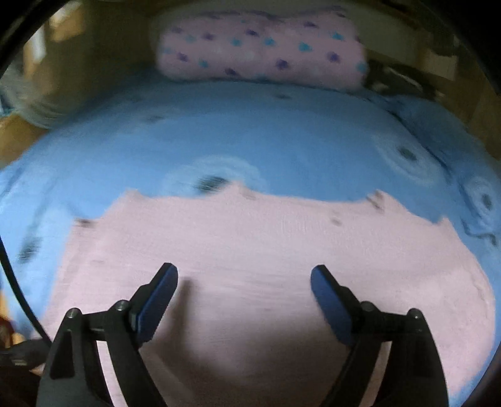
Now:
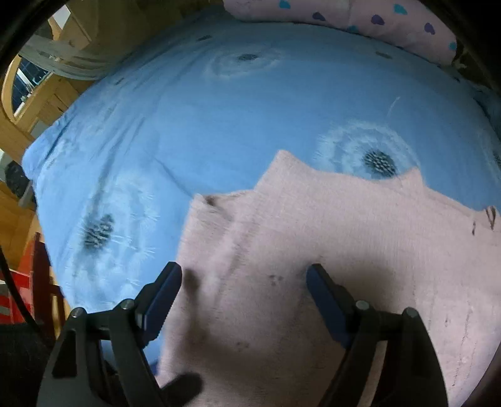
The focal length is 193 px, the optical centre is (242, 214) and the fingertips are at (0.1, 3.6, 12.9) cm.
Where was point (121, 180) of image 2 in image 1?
[48, 213]
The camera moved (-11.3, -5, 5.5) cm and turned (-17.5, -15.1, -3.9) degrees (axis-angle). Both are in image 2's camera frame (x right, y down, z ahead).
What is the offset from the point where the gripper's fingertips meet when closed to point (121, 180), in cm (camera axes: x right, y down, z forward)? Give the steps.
In image 1: (48, 213)
Lens distortion: too large to triangulate
Depth by eye ≈ 21.5 cm
Right of the camera ≈ -15.9 cm
Down from the camera ≈ -4.5 cm
Offset = (right, down, depth) - fingertips = (-15.9, -4.5, 21.5) - (0.1, 3.6, 12.9) = (-16.0, -8.1, 8.6) cm
Is that point where the fingertips would close? no
